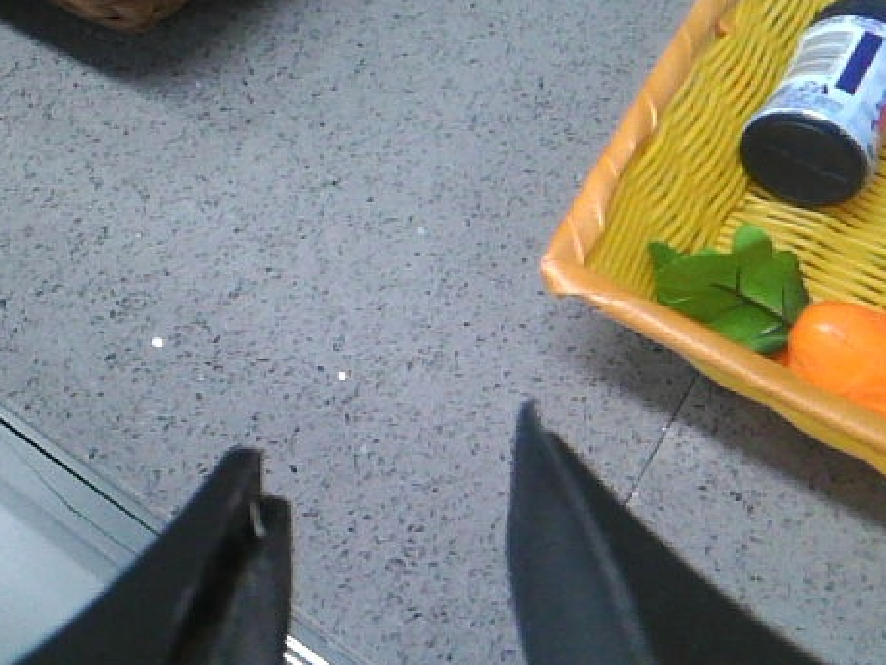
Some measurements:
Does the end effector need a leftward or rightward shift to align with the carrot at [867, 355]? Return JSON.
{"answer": "right"}
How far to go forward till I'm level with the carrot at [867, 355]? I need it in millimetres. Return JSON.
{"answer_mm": 169}
